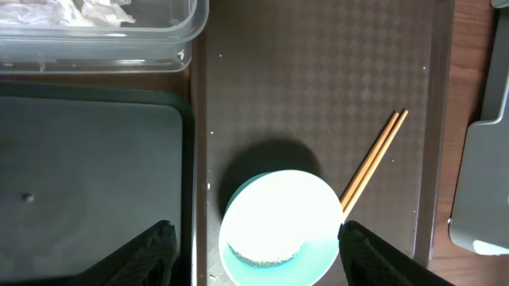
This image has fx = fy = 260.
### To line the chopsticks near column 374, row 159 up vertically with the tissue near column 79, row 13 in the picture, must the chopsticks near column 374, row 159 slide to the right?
no

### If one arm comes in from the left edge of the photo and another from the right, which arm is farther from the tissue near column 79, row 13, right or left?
right

